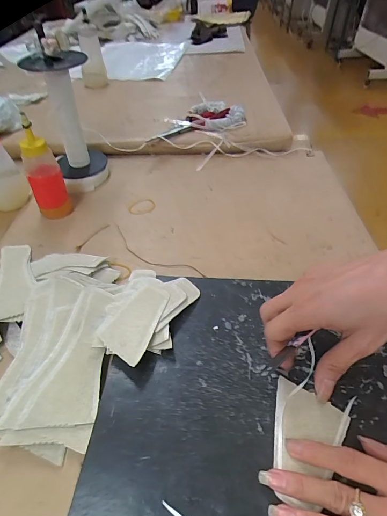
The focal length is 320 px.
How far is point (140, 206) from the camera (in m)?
0.516
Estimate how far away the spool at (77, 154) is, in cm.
53.3
